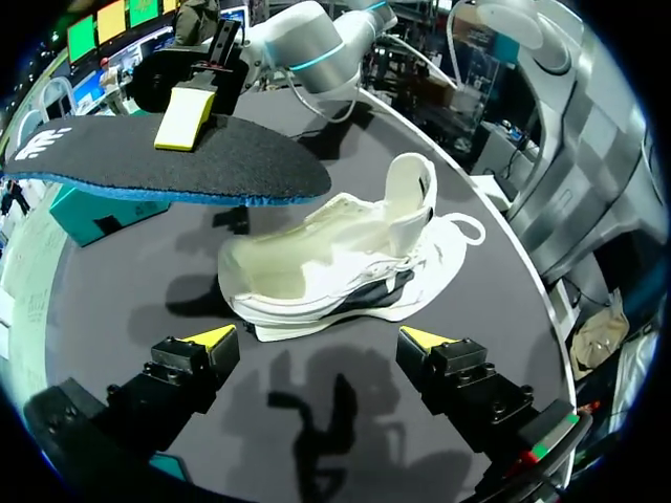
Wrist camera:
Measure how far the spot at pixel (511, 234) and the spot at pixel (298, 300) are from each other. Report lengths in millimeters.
approx. 450 millimeters

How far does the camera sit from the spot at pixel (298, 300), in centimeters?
approx. 16.8 centimeters

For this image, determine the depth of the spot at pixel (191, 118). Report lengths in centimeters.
approx. 8.1 centimeters

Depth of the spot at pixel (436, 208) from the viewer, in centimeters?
approx. 35.6 centimeters

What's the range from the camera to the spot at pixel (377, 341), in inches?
approx. 9.2 inches

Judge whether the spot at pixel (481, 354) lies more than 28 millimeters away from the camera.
yes

